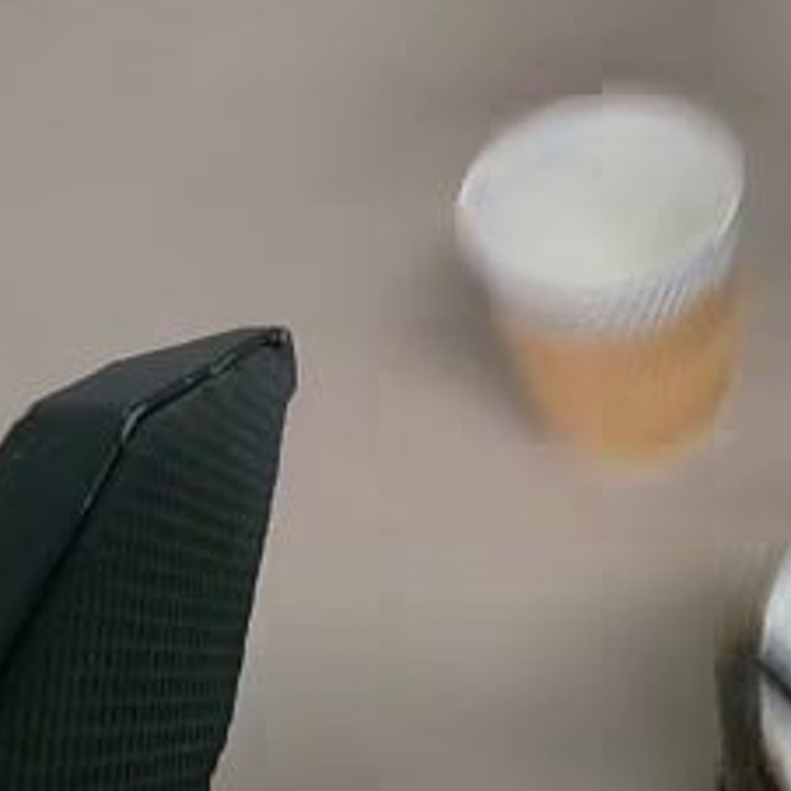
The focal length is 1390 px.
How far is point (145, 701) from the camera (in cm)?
7.4
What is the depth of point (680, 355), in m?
0.365
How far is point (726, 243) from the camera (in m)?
0.347
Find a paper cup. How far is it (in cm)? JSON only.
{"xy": [596, 211], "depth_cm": 38.3}
